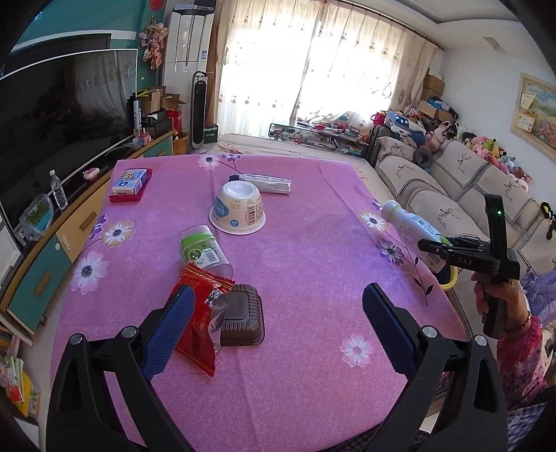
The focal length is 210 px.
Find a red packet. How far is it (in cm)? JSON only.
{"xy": [195, 344], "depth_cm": 15.5}
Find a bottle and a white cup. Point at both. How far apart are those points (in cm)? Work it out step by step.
Bottle: at (412, 228), depth: about 29.3 cm
White cup: at (236, 212), depth: about 30.6 cm
Difference in the image plane: about 27.6 cm
Depth difference = 30.6 - 29.3 = 1.3 cm
Straight-line distance = sqrt(difference in the image plane^2 + depth difference^2) = sqrt(27.6^2 + 1.3^2) = 27.6 cm
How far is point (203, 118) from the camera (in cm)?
208.0
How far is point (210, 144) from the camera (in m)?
2.324
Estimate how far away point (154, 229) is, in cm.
29.8
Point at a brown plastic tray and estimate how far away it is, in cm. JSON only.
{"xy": [244, 322], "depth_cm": 19.1}
